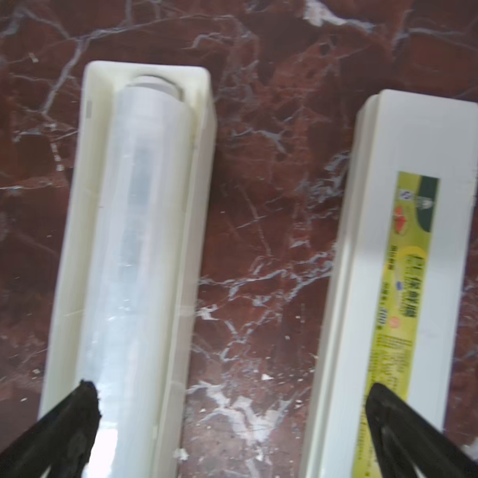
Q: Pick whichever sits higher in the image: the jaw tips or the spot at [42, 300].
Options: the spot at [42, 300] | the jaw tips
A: the spot at [42, 300]
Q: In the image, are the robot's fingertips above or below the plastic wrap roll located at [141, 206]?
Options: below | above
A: below
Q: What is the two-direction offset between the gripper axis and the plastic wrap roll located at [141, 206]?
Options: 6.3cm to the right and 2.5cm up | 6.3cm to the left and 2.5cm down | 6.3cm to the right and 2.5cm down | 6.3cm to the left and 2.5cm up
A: 6.3cm to the left and 2.5cm up
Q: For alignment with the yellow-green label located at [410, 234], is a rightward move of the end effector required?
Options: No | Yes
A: Yes
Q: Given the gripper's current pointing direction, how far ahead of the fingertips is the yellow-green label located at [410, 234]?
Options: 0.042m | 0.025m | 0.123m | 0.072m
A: 0.123m
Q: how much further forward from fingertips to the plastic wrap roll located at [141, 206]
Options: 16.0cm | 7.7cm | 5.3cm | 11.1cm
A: 11.1cm
